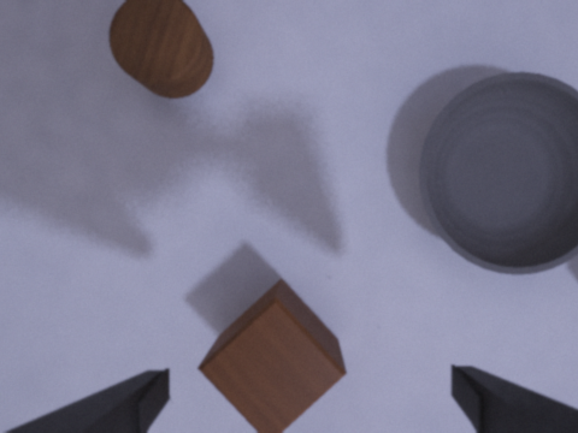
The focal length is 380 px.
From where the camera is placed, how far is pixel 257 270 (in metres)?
0.18

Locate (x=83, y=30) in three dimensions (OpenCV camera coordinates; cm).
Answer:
(-9.3, -8.5, 17.9)

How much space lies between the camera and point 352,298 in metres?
0.18

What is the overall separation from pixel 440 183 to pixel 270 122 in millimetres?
83

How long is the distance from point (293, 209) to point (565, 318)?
14.0cm

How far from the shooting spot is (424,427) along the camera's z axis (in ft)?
0.58

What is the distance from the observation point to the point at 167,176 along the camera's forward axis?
179 mm

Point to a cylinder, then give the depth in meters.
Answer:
(161, 46), 0.154 meters

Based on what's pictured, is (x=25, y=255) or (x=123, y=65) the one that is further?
(x=25, y=255)

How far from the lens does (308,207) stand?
176mm

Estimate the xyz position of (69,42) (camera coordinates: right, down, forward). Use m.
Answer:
(-0.100, -0.079, 0.179)

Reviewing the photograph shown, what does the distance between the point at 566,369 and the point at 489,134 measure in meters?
0.12

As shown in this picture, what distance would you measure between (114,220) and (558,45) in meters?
0.22

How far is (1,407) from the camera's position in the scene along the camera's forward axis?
185 mm

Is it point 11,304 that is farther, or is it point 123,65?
point 11,304

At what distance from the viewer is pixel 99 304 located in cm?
18.2

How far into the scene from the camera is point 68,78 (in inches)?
7.08

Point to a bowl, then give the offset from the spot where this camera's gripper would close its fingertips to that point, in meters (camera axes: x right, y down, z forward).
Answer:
(519, 173), offset (0.100, -0.068, 0.059)

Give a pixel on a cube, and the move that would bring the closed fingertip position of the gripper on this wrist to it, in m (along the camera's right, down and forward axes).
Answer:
(275,360), offset (-0.011, 0.005, 0.030)
